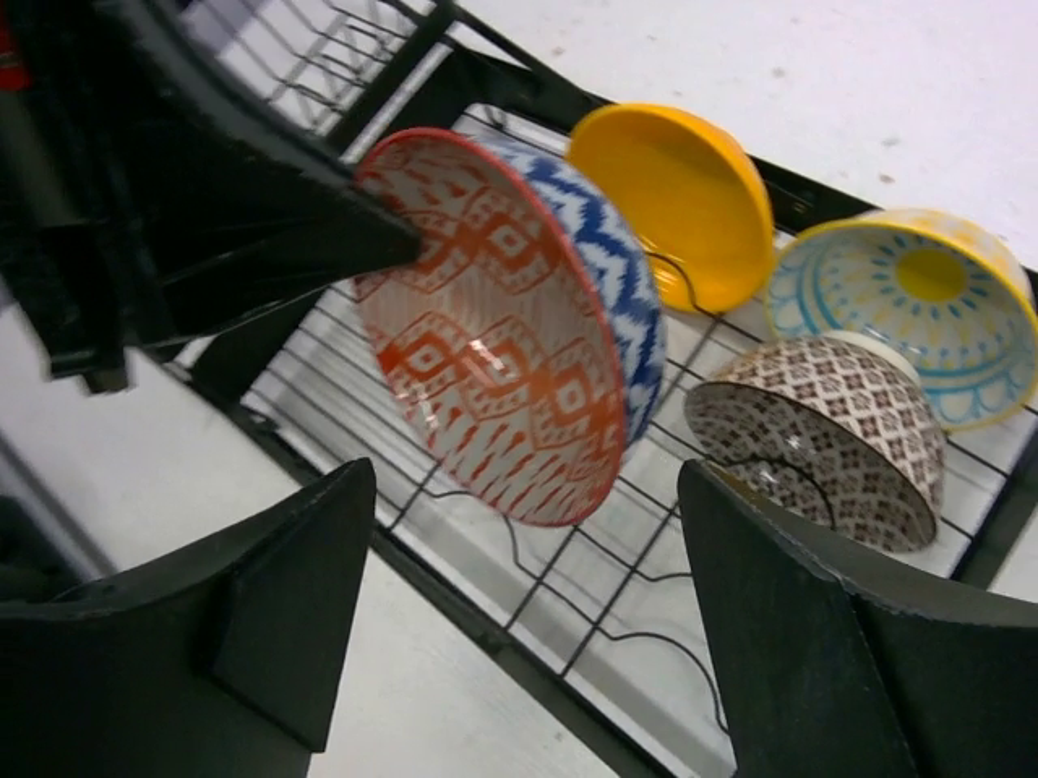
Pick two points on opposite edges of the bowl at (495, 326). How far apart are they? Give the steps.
Real span: about 11.3 cm
Edge pixels: (386, 141), (588, 516)
Apparent span = sqrt((588 - 386)^2 + (516 - 141)^2) = 426 px
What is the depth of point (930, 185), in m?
0.38
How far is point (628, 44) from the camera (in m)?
0.47
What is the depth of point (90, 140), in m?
0.13
